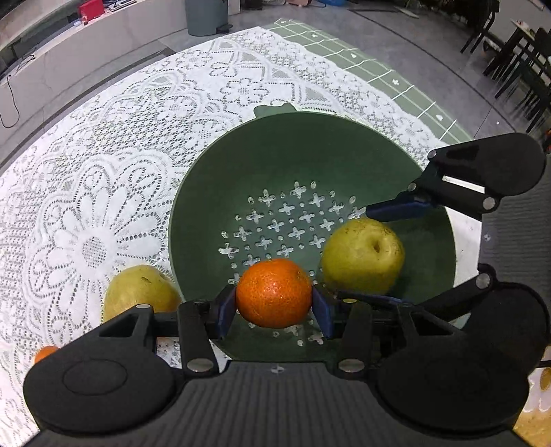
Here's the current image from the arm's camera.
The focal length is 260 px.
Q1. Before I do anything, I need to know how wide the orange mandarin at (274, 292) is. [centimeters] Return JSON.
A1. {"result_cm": 4}

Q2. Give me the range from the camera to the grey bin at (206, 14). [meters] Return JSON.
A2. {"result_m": 1.01}

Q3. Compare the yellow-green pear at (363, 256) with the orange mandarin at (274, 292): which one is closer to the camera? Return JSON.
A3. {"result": "orange mandarin"}

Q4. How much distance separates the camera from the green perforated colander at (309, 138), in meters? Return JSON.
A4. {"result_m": 0.21}

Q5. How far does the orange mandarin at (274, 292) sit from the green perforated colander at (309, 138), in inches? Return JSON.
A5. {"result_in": 5}

